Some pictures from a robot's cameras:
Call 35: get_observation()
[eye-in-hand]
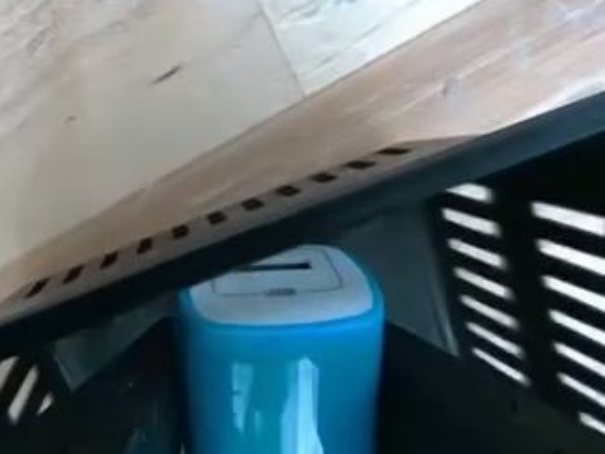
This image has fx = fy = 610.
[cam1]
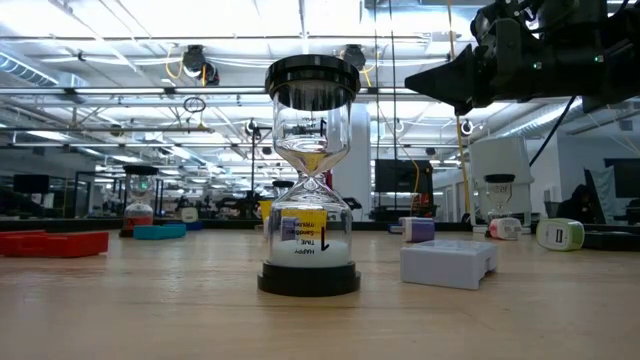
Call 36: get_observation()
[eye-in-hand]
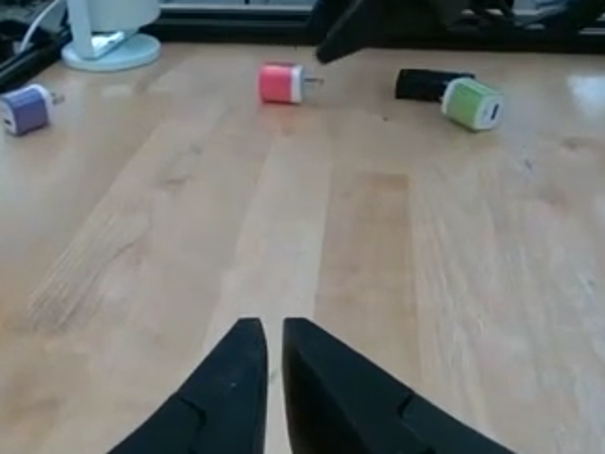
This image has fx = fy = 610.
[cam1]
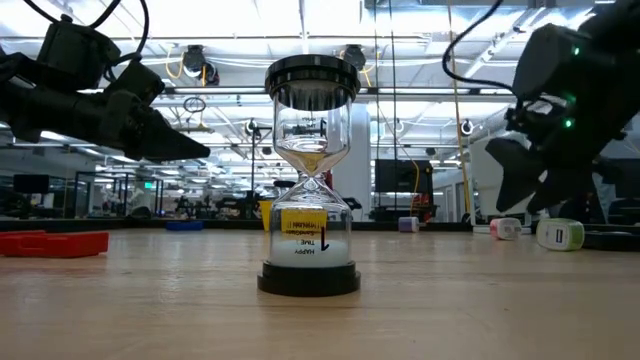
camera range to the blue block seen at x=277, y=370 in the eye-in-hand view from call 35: 7.8 cm
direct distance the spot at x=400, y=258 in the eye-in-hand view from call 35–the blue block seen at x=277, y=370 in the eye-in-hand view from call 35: 6.0 cm
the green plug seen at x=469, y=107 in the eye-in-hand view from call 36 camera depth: 46.5 cm
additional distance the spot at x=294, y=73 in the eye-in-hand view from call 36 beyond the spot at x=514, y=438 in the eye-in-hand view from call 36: 26.2 cm
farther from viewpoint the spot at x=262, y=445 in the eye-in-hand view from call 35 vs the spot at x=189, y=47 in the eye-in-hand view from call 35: The spot at x=189, y=47 in the eye-in-hand view from call 35
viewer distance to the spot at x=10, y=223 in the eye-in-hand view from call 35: 11.0 cm
